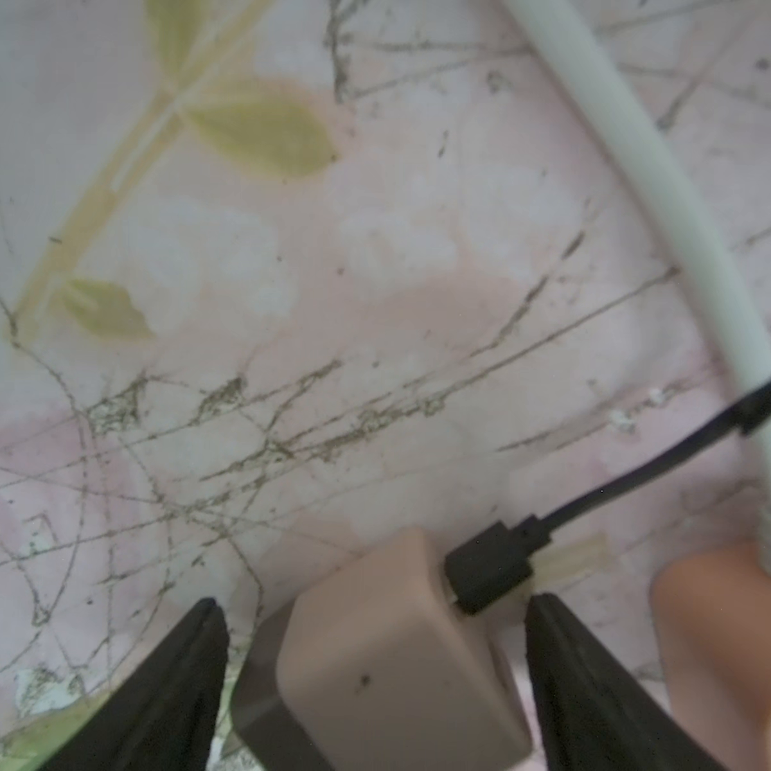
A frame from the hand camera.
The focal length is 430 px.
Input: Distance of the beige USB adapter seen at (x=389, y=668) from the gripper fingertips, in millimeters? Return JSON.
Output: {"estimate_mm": 17}
